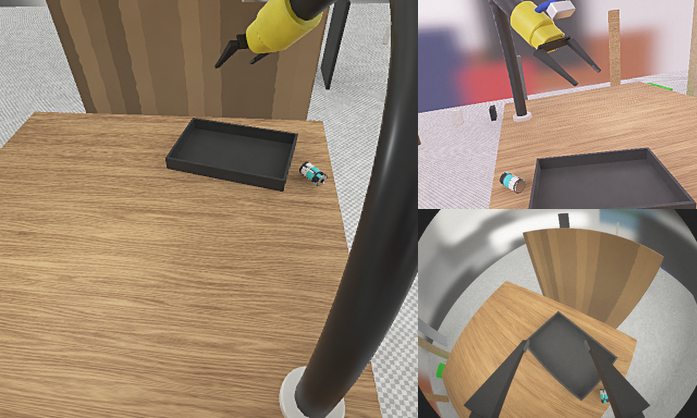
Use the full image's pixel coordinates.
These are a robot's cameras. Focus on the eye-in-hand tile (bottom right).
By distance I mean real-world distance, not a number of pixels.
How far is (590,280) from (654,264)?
0.454 m

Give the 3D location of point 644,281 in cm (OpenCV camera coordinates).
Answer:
(49.5, -18.5, 37.7)

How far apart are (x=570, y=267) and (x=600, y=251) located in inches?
10.62

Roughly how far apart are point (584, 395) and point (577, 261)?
2.322 feet

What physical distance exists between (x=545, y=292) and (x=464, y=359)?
1.039 meters

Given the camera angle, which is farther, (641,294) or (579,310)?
(579,310)

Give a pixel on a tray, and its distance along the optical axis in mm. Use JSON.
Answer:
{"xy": [567, 355], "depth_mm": 346}

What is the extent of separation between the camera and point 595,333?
0.380 meters

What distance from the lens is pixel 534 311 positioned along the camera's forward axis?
18.92 inches

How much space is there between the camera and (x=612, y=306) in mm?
696

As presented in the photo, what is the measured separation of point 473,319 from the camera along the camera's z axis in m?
0.518

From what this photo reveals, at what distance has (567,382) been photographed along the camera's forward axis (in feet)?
0.949

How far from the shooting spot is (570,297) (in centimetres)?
94.6

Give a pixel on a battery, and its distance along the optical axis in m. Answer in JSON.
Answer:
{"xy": [604, 396], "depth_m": 0.219}

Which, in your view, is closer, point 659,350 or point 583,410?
point 583,410

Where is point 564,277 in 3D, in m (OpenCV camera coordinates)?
(0.057, -0.299, 0.777)

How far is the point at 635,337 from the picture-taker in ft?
3.546

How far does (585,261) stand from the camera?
54.3 cm

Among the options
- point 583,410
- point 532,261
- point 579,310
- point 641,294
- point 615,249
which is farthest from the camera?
point 579,310
